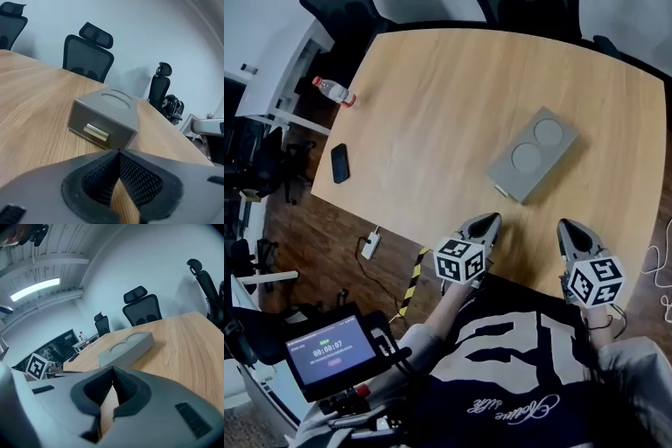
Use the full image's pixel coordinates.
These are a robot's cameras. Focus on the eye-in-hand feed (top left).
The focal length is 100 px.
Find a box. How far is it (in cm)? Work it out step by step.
Location: (104, 113)
Edges: (74, 100), (136, 132)
Size in the image = √((136 − 74)² + (132 − 100)²) = 70 px
True size ≈ 11.9 cm
Depth = focal length × true size ÷ size in the image = 100 × 11.9 ÷ 70 = 17.0 cm
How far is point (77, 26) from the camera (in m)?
1.13
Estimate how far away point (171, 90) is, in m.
1.76
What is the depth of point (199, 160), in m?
0.26
